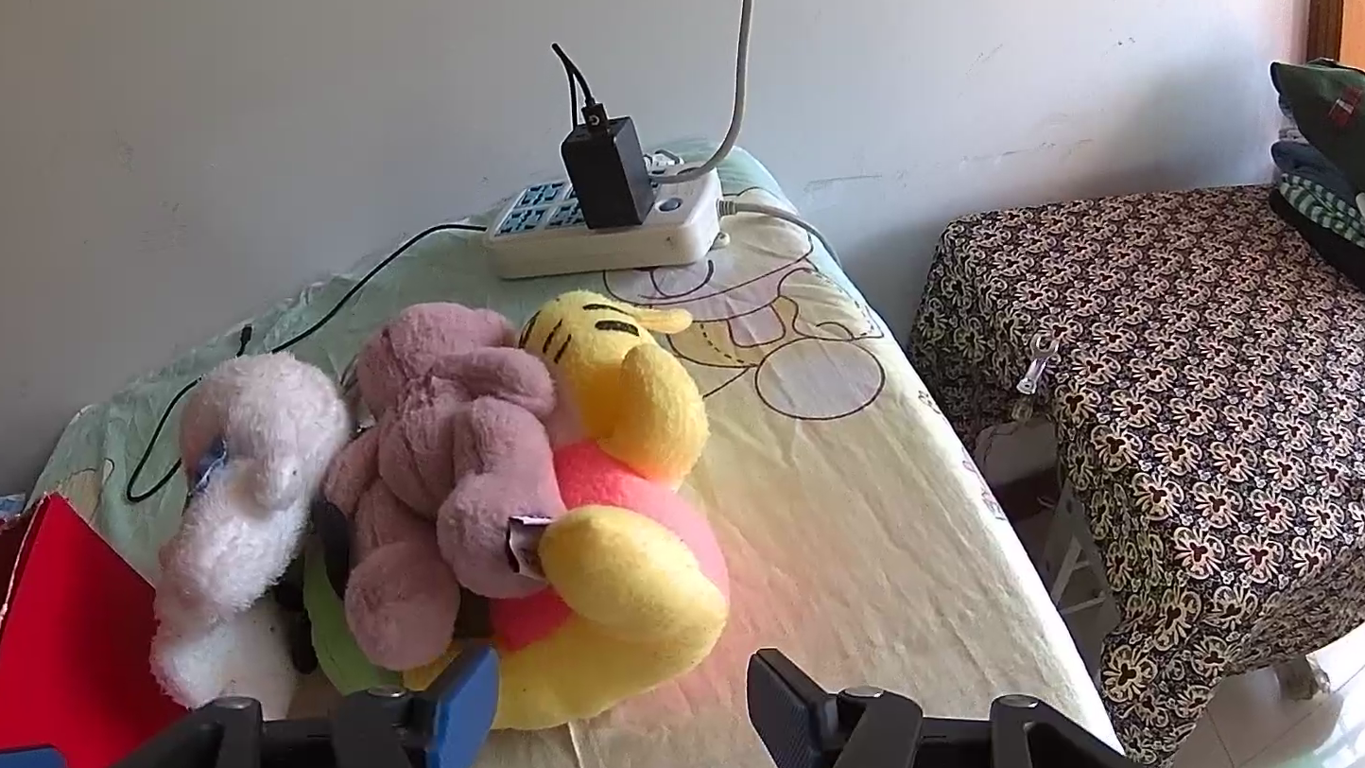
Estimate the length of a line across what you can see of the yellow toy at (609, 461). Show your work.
True span: about 15.5 cm
Endpoints: (609, 297), (609, 706)
Span in pixels = 706 - 297 = 409 px
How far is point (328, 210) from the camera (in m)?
0.561
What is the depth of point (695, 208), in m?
0.444
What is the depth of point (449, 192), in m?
0.579
